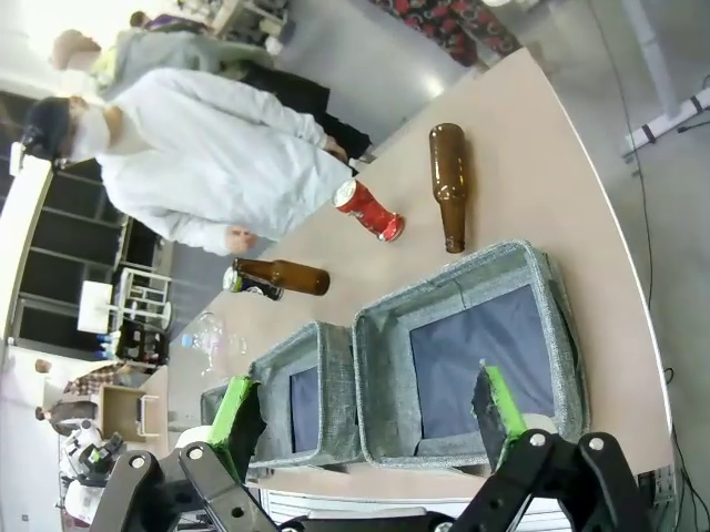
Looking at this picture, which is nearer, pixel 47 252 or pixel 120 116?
pixel 120 116

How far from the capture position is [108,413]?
6.950ft

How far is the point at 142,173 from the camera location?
960 millimetres

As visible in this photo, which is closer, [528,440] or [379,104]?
[528,440]

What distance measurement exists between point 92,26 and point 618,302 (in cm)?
518.9

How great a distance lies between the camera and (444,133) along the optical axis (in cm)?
55.8

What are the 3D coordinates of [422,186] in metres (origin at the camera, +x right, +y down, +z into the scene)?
(0.107, -0.144, 0.640)

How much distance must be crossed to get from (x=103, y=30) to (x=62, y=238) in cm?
319.7

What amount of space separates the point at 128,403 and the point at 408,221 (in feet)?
7.878

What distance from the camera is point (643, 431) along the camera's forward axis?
0.313 m

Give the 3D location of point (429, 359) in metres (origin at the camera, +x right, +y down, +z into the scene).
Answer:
(0.103, 0.119, 0.552)

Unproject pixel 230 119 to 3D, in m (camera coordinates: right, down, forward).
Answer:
(-0.348, -0.432, 1.023)

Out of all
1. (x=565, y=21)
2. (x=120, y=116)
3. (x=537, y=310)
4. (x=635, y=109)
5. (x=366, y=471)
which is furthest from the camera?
(x=565, y=21)

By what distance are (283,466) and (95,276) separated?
6.000m

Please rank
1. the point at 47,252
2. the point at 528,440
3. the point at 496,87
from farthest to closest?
the point at 47,252
the point at 496,87
the point at 528,440

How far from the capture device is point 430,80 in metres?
1.974

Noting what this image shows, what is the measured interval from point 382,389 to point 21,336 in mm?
6106

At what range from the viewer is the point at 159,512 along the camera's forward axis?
8.4 centimetres

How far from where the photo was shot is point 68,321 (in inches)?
190.10

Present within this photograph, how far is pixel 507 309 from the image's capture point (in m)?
0.472

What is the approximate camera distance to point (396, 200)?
0.685 meters

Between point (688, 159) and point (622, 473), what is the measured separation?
52.75 inches

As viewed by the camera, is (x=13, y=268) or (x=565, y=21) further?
(x=13, y=268)
